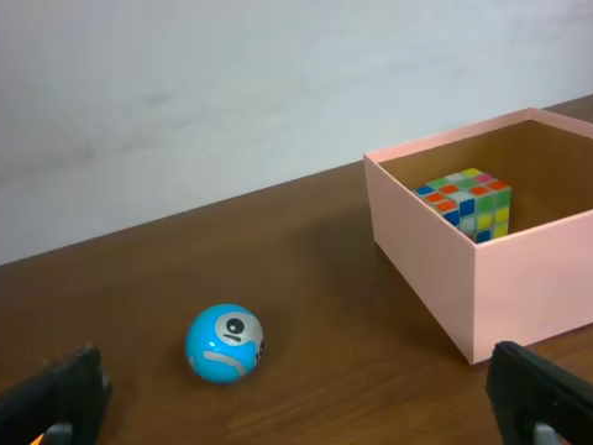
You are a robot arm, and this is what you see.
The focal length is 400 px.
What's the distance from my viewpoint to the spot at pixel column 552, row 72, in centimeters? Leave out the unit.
65.0
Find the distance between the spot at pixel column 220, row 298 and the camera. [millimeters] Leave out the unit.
411
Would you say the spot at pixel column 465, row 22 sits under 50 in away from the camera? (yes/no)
Yes
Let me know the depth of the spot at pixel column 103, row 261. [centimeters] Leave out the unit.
53.4
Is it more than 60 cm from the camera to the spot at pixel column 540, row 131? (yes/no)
No
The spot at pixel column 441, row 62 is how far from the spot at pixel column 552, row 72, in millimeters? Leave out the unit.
209
